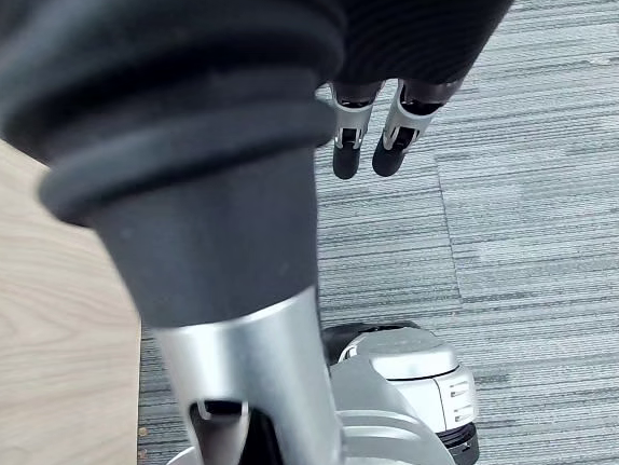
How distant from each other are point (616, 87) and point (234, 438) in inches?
39.78

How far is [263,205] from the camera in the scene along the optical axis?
0.209ft

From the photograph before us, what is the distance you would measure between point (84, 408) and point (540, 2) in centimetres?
120.7

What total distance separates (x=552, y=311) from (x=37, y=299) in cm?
80.7

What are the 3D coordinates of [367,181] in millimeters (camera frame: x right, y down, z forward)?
(122, -108, 706)

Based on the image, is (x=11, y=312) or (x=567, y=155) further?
(x=567, y=155)

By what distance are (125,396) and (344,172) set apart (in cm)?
56.1

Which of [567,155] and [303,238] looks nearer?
[303,238]

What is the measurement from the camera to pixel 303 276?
0.07 metres

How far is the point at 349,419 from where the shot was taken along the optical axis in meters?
0.15

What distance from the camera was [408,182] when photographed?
27.58 inches

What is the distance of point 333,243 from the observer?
66.7cm

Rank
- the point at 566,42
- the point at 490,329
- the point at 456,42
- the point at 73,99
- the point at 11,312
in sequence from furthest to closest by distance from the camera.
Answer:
the point at 566,42 > the point at 490,329 > the point at 11,312 > the point at 456,42 > the point at 73,99

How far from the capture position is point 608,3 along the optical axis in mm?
783

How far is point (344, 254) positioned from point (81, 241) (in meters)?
0.45

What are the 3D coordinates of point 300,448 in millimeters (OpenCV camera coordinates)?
(-2, 44, 64)

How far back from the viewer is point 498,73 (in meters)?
0.75

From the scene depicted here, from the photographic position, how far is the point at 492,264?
0.64 meters

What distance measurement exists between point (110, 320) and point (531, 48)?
1017 mm

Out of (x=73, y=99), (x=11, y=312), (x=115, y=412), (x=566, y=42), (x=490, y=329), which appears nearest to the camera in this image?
(x=73, y=99)

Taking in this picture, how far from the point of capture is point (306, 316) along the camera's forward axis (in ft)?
0.23

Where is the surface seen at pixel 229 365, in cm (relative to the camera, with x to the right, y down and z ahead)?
(-1.5, 2.5, 6.1)

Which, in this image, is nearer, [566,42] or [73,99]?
[73,99]
